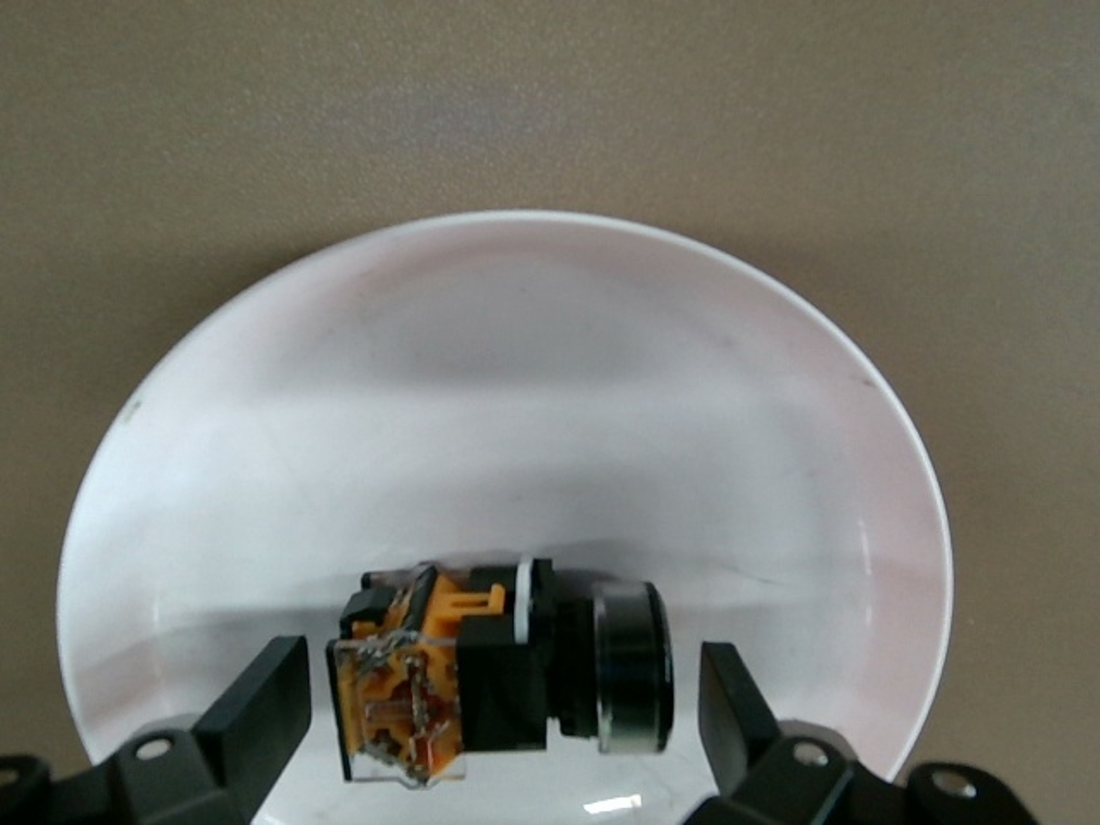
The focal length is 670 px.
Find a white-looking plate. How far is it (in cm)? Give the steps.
Location: (593, 394)
Edges: (73, 518), (944, 518)
Span in the image = 944 − 73 = 871 px
Physical span ≈ 17.2 cm
Depth = focal length × physical span ÷ span in the image = 670 × 17.2 ÷ 871 = 13.2 cm
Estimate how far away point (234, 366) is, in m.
0.127
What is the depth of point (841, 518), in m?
0.151
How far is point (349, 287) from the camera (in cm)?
12.5
